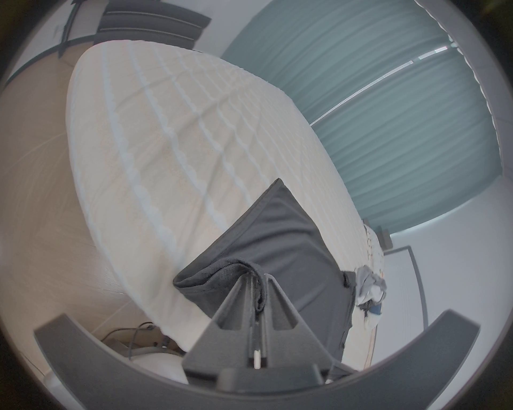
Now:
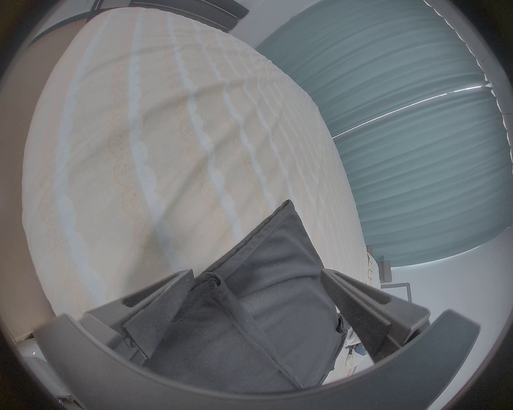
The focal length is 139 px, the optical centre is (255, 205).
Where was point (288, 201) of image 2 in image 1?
[278, 179]
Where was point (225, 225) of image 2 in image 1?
[241, 195]
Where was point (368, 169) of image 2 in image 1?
[349, 147]
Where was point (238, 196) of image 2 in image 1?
[244, 178]
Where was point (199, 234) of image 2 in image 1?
[227, 201]
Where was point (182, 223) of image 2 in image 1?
[216, 195]
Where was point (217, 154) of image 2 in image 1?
[225, 153]
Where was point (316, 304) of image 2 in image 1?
[318, 256]
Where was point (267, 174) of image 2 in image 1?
[259, 162]
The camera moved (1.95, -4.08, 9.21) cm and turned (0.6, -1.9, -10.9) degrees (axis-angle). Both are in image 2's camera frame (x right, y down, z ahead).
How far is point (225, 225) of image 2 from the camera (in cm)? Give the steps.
Same point in image 1: (241, 195)
Lens distortion: small
With the camera's turn undone = (241, 195) rotated by (-0.6, 1.9, 10.9) degrees = (248, 194)
Shift in y = 194 − 225 = -31 px
Pixels from centre = 194 − 205 = -11 px
Depth = (focal length × move down − pixels from centre × move ahead) / shift = (139 × (-4.08) − (-11) × 9.21) / (-31) = (-567.12 − (-101.31)) / (-31) = -465.81 / (-31) = 15.0 cm
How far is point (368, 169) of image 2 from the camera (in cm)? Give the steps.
Same point in image 1: (349, 147)
Lens distortion: too large to triangulate
Depth by eye ≈ 113.4 cm
